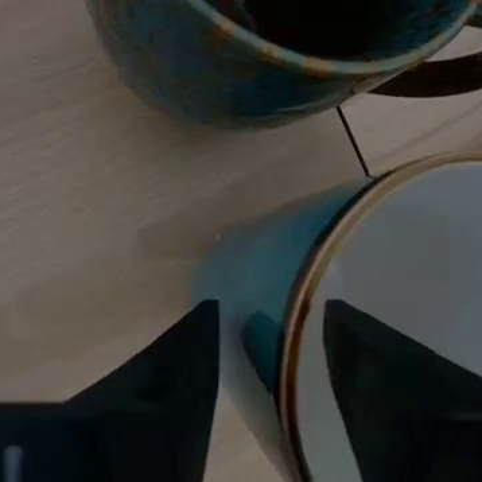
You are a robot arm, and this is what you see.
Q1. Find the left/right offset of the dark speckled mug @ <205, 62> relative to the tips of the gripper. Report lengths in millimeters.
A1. About 17 mm left, I think.

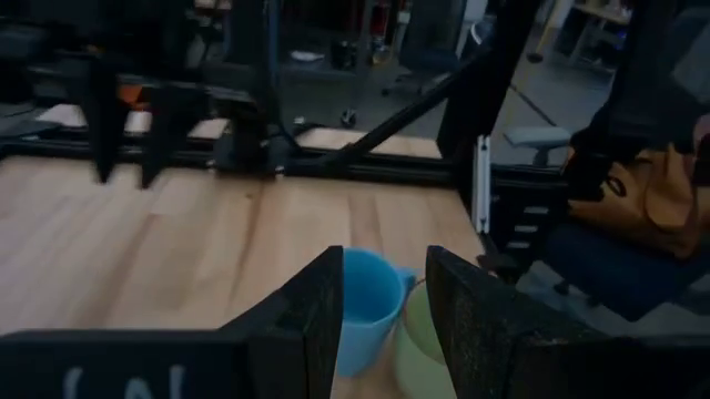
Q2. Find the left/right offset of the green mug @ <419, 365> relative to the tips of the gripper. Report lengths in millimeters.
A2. About 38 mm right, I think.

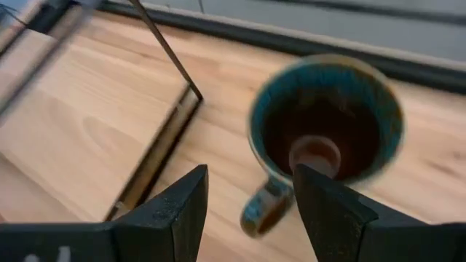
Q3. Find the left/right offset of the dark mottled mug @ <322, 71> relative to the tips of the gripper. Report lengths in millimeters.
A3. About 56 mm right, I think.

